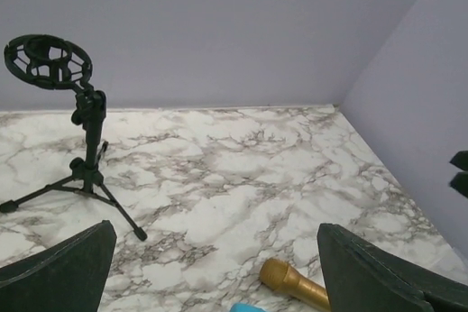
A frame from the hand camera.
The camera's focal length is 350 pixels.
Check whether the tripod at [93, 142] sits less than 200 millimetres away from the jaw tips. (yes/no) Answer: no
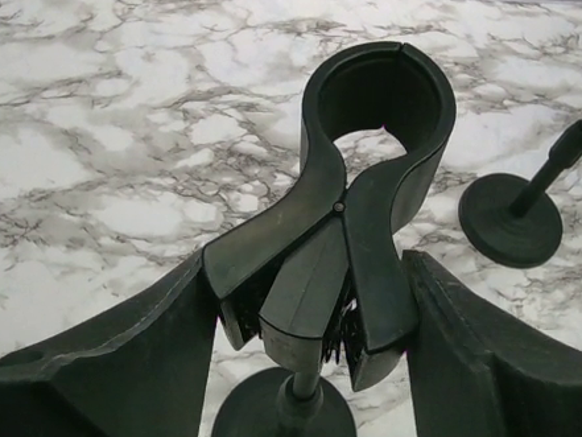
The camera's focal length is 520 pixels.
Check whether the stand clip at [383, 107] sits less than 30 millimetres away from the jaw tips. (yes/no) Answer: no
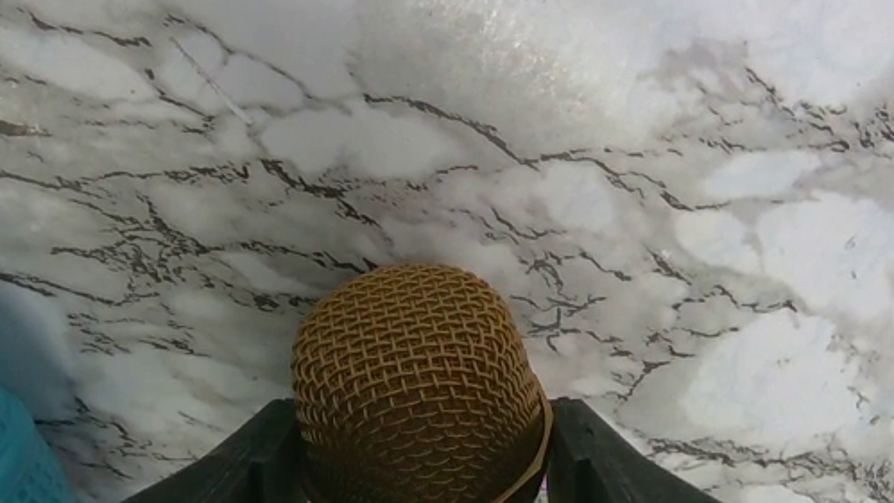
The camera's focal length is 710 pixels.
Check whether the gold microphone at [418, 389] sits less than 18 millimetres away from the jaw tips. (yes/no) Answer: no
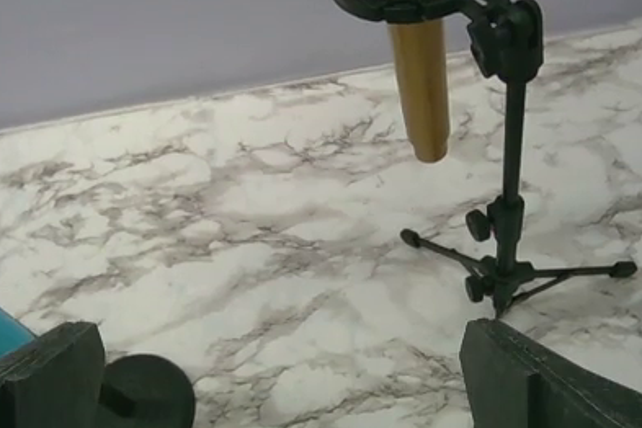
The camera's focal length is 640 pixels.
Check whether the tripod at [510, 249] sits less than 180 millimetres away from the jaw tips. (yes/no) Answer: no
